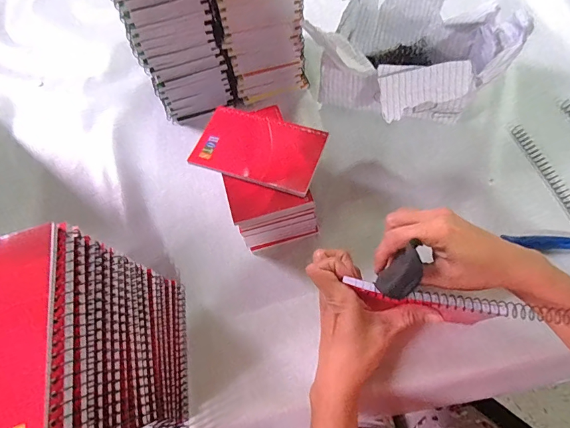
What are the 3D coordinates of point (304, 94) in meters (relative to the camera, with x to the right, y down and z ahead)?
(0.027, -0.169, 0.525)

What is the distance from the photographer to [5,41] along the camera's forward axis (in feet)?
2.053

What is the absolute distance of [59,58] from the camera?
0.584 metres

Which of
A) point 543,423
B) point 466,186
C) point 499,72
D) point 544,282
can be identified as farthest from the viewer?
point 543,423

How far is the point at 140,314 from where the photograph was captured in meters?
0.308

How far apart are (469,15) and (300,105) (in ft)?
0.763

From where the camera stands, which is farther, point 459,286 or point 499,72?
point 499,72

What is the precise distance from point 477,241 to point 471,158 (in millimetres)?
184

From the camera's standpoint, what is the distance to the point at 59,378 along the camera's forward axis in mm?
194

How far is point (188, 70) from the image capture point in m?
0.455

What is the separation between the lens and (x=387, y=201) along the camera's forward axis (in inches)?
17.19

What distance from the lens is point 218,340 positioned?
15.12 inches

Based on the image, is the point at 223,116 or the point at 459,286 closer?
the point at 459,286

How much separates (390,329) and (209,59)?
36.3 cm

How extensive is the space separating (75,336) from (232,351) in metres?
0.194

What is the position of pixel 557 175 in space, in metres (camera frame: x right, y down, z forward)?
(0.314, -0.044, 0.427)

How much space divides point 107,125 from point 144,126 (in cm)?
5.6

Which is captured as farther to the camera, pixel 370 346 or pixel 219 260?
pixel 219 260

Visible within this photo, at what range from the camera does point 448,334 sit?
1.204ft

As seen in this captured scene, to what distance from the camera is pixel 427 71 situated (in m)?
0.378

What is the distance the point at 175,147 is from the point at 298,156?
200mm

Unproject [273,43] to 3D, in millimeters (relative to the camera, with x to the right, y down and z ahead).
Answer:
(-14, -204, 443)

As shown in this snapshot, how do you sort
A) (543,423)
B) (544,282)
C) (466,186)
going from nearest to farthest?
(544,282) < (466,186) < (543,423)
